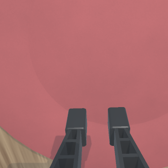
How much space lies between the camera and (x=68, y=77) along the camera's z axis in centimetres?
16.5

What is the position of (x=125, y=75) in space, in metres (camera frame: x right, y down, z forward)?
(0.034, -0.007, 0.160)

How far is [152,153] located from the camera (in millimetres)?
188

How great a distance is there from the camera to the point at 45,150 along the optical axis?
0.635ft

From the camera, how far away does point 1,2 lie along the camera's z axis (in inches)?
5.34

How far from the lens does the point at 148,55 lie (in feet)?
0.49

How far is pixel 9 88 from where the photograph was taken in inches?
6.57

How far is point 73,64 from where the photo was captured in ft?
0.52

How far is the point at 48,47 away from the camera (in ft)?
0.51

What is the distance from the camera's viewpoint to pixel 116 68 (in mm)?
158
